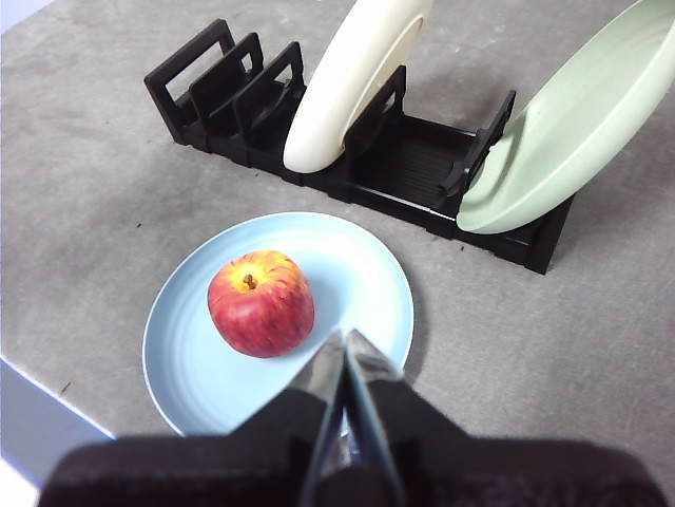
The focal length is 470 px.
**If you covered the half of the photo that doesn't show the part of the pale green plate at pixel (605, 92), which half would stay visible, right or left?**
Right.

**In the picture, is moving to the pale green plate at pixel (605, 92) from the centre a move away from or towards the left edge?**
Away from.

